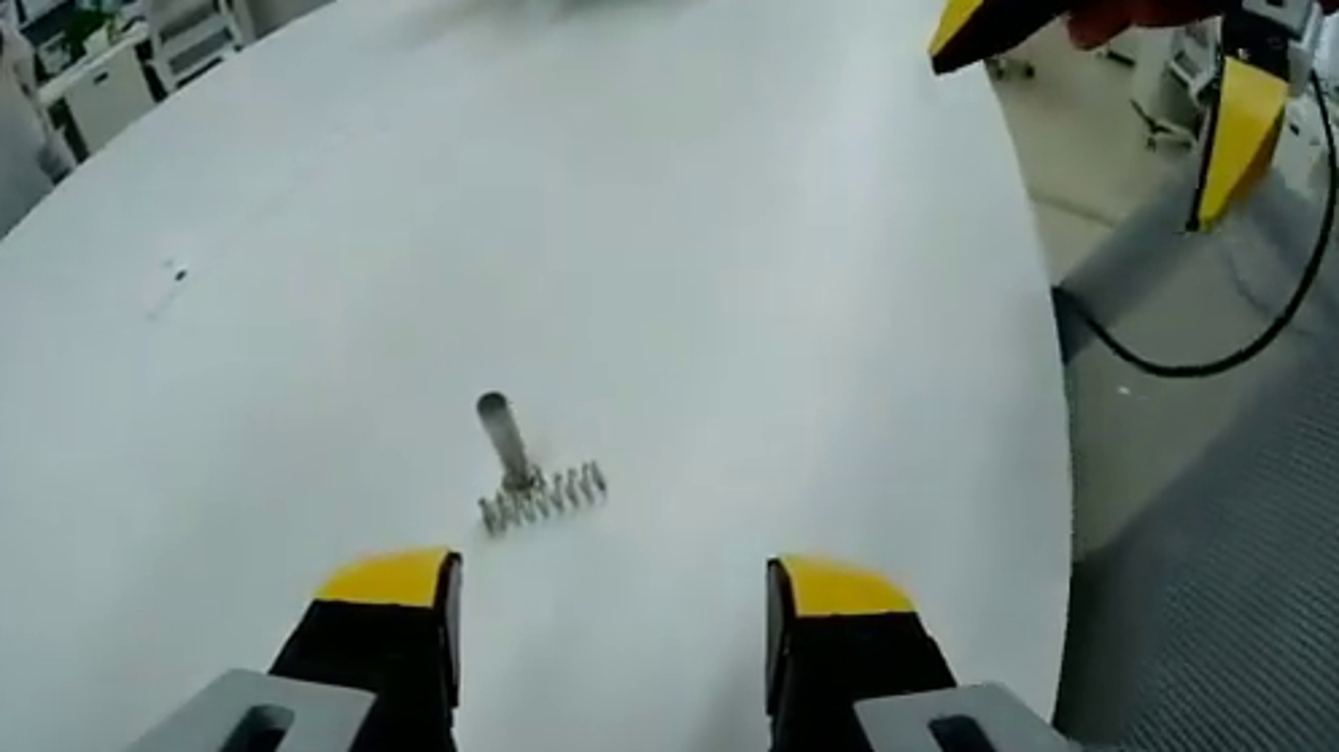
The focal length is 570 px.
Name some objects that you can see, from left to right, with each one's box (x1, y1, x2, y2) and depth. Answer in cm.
- metal bolt: [477, 391, 539, 491], 18.9 cm
- metal spring: [477, 461, 609, 536], 22.5 cm

